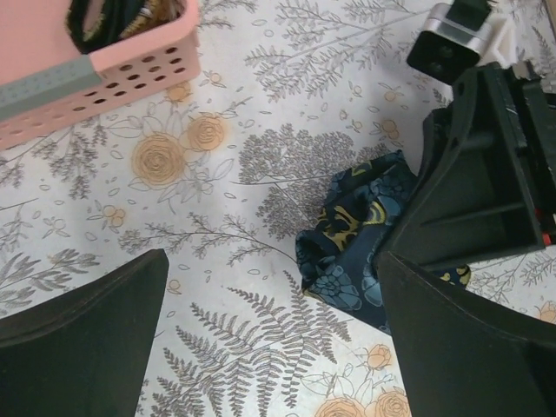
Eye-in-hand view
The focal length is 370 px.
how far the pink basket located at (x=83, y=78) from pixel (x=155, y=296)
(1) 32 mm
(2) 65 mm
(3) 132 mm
(3)
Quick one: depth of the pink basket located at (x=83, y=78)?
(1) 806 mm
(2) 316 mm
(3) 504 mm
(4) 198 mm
(4)
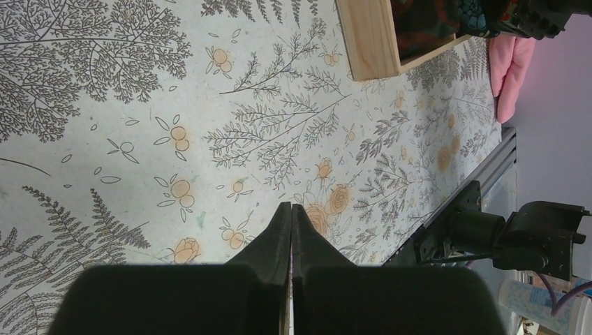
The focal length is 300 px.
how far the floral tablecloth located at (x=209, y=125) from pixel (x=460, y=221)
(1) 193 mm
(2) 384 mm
(2)
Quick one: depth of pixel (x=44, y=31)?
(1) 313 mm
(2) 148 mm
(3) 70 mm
(2)
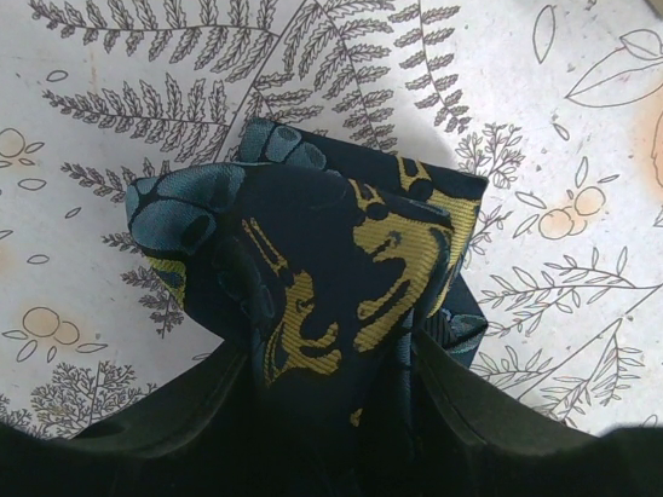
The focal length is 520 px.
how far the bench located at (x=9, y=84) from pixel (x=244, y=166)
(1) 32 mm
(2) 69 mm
(2)
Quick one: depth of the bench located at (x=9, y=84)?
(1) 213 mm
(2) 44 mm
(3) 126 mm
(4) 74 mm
(3)
